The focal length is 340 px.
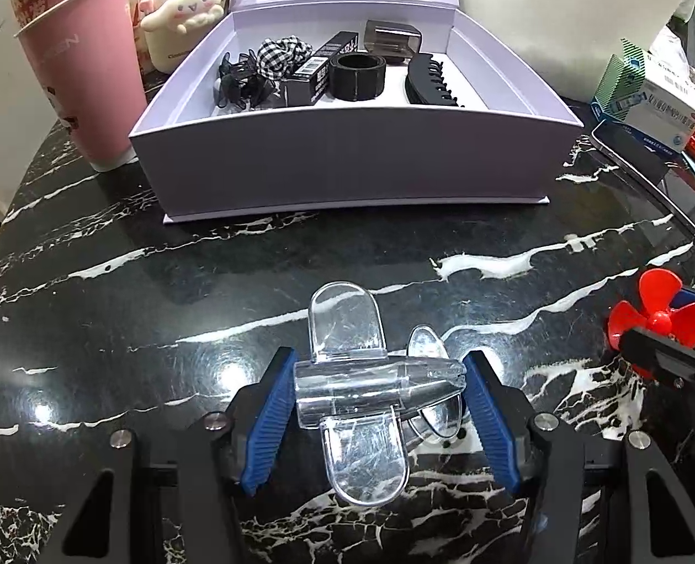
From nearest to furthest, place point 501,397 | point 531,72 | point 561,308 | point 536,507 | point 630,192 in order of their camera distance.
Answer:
point 536,507
point 501,397
point 561,308
point 531,72
point 630,192

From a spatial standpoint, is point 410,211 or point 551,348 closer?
point 551,348

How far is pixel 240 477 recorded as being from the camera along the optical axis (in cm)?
6.6

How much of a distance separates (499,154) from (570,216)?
7.0cm

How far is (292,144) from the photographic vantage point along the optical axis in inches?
5.32

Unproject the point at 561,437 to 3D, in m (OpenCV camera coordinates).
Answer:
(0.051, 0.039, 0.064)

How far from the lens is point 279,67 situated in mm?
185

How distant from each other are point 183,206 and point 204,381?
0.296 feet

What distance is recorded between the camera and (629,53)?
0.572 ft

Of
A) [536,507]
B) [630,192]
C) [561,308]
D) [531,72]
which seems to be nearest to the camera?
[536,507]

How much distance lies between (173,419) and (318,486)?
6.3 centimetres

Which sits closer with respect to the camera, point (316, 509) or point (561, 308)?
point (316, 509)

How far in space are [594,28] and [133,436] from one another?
16.30 inches

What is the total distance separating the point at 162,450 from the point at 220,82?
0.760ft

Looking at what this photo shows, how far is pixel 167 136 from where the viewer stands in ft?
0.402

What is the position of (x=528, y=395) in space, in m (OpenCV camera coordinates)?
(0.073, 0.048, 0.120)

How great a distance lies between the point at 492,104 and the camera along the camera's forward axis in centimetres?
21.3

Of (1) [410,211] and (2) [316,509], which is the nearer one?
(2) [316,509]

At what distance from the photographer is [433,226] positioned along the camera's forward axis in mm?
165

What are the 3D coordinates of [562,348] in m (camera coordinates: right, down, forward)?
(0.096, 0.032, 0.129)

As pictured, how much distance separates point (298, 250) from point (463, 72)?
234 mm

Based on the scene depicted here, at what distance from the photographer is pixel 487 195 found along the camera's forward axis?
0.169m

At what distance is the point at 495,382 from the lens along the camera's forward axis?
0.301ft
